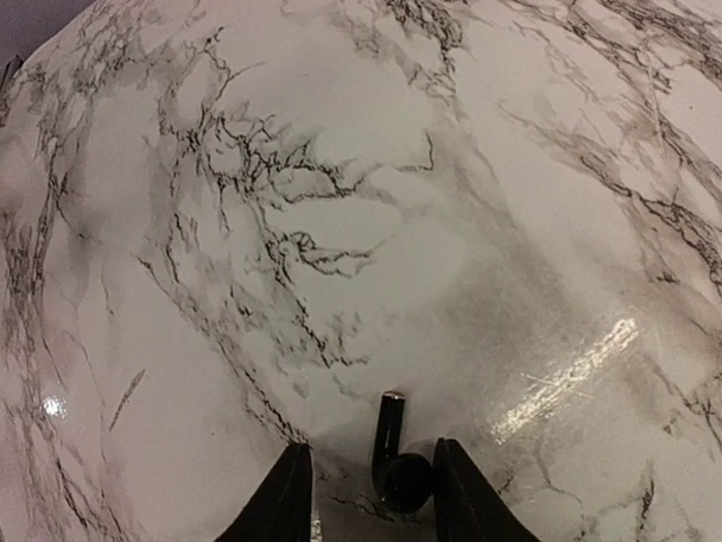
Work out how much the end effector should move sideways and vertically to point at the small glossy black earbud. Use mm. No need to be exact. Say it as you would aloud.
Seven millimetres to the right, one millimetre down
